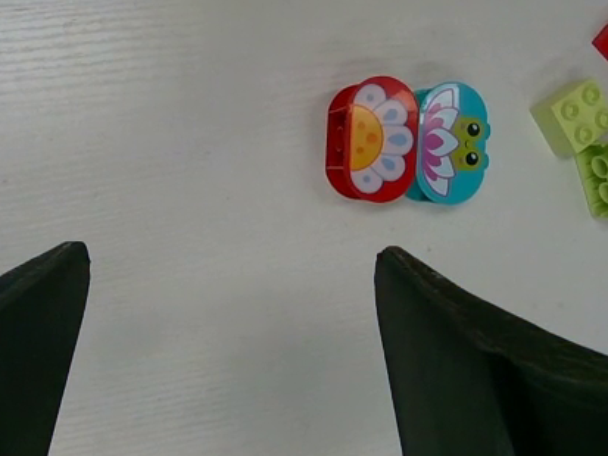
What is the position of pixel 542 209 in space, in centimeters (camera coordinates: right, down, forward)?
(13.9, -1.1, 35.2)

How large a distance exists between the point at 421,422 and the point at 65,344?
80 mm

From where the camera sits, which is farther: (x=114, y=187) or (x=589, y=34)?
(x=589, y=34)

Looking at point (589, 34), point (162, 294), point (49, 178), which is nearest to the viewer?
point (49, 178)

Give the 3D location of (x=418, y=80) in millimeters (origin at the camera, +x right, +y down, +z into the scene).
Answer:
(64, -83, 324)

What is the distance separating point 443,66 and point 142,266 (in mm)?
200

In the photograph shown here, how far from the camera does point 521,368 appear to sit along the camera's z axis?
76mm

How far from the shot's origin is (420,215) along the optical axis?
332 millimetres

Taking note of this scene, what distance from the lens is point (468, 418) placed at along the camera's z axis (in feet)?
0.291

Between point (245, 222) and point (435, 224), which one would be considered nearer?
point (245, 222)

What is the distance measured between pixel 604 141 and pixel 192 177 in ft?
0.808

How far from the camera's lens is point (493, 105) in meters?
0.337

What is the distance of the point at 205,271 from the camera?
0.995 ft

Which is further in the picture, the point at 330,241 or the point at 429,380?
the point at 330,241

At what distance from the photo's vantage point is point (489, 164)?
0.340 metres

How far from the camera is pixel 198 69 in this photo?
0.292 metres

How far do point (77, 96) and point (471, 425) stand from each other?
25.3 cm

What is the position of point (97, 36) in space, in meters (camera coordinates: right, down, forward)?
(-0.104, -0.097, 0.277)

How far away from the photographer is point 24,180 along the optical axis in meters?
0.275

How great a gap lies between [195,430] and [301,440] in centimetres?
5.9

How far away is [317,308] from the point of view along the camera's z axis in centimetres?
32.2

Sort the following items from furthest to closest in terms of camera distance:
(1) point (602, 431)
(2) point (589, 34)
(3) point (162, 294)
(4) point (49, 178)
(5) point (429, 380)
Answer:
(2) point (589, 34)
(3) point (162, 294)
(4) point (49, 178)
(5) point (429, 380)
(1) point (602, 431)

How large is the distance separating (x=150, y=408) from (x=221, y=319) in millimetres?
59
